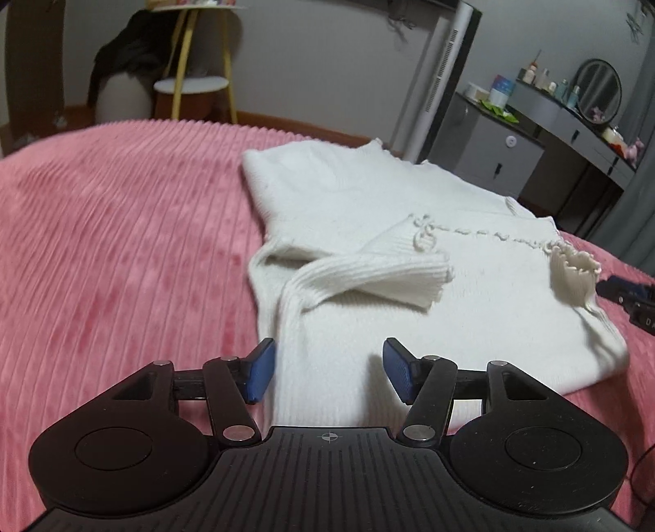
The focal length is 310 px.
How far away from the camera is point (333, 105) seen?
4.940ft

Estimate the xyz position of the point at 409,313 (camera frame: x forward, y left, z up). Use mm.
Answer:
(205, -56, -29)

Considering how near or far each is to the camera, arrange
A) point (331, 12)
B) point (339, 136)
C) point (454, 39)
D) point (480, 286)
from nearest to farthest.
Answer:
point (480, 286) < point (454, 39) < point (331, 12) < point (339, 136)

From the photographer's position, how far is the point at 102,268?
182 millimetres

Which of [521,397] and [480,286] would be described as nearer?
[521,397]

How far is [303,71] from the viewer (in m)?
1.368

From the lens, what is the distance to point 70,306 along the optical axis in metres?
0.156

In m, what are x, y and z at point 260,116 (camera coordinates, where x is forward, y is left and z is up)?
(1.553, 0.388, 0.874)

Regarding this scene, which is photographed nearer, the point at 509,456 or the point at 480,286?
the point at 509,456

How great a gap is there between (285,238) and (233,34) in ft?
5.409

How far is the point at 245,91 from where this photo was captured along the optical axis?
144.1 centimetres

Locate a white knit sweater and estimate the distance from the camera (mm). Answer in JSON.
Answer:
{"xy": [368, 204], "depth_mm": 295}

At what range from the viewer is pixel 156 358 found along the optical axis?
0.157 meters

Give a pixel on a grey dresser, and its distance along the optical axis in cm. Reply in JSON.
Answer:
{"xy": [511, 143], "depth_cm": 109.7}

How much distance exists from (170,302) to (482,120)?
1.318 m

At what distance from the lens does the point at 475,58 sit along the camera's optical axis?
1136 mm

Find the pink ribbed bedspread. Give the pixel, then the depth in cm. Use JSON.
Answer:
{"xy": [122, 245], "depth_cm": 20.0}

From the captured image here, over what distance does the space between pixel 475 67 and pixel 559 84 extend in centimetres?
51.3

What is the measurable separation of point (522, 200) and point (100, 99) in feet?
8.483

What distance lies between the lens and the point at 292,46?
1.265 metres
